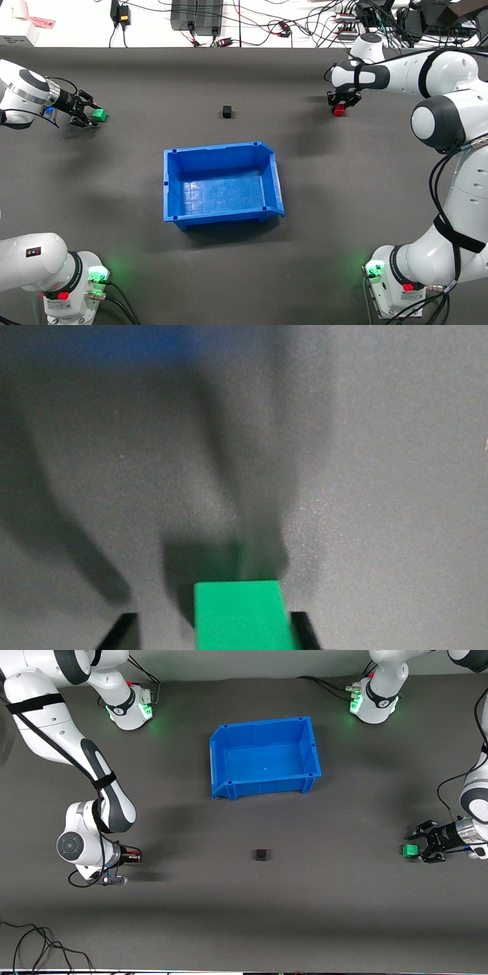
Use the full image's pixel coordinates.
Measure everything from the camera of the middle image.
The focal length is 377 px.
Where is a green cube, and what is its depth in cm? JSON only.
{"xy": [239, 640], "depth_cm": 13.5}
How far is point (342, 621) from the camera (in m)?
0.181
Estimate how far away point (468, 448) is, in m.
0.127
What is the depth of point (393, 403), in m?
0.114
